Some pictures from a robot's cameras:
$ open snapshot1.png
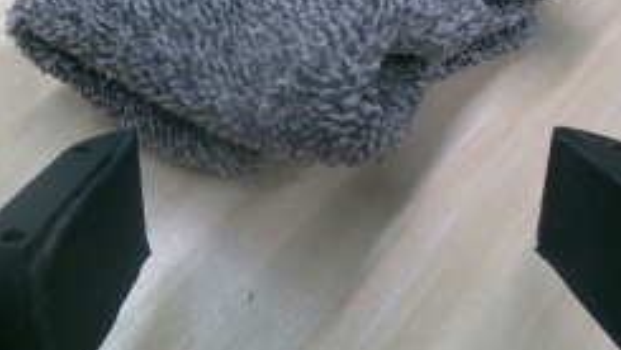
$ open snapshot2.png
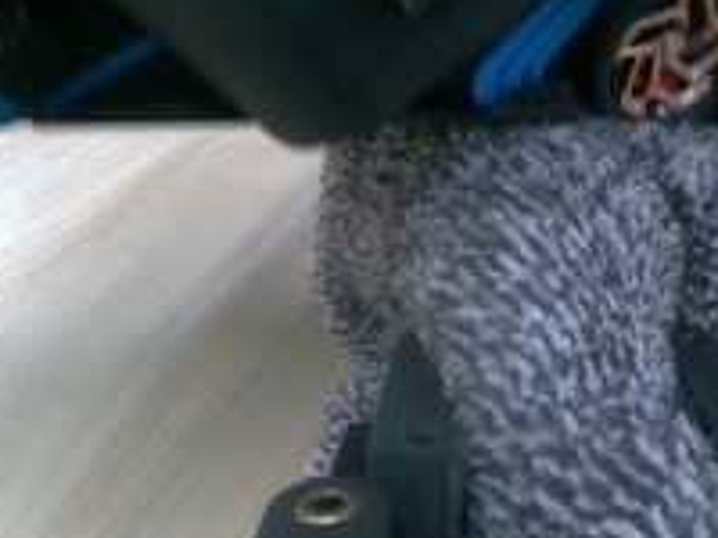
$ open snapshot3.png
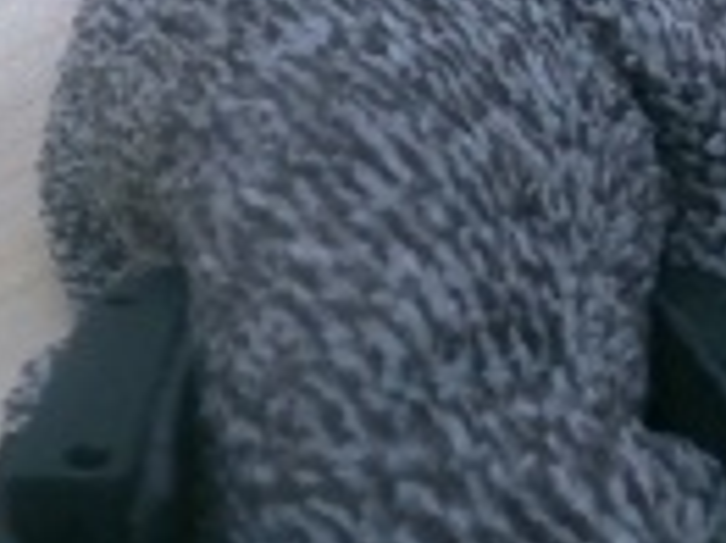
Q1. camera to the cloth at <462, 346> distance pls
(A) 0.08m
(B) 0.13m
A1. (A) 0.08m

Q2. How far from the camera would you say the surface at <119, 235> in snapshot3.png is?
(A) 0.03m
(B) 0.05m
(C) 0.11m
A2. (C) 0.11m

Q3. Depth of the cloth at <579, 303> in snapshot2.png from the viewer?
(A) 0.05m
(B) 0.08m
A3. (B) 0.08m

